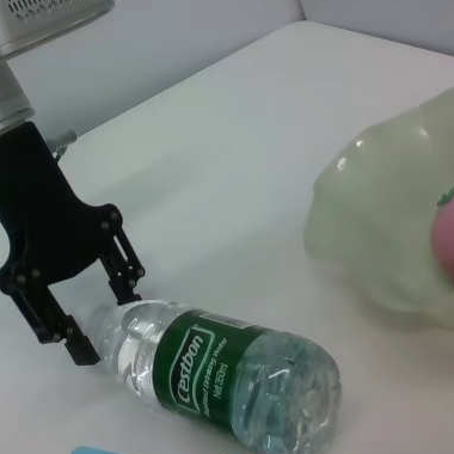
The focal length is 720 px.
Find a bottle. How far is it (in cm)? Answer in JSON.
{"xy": [263, 384], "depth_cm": 33.9}
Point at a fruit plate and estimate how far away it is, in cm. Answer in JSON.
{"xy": [380, 190], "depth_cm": 47.6}
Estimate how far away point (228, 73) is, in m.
0.828
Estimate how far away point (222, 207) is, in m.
0.595
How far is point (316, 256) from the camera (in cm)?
41.0
